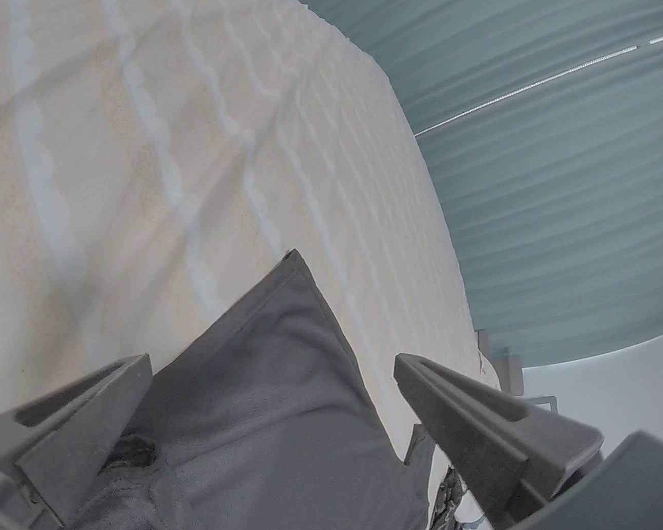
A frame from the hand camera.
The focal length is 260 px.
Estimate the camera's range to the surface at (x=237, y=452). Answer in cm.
14.9
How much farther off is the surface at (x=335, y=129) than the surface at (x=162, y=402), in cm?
26.2
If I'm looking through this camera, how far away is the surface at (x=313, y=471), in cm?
20.7
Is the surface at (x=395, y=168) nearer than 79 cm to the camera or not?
Yes.
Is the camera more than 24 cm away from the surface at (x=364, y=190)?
Yes.
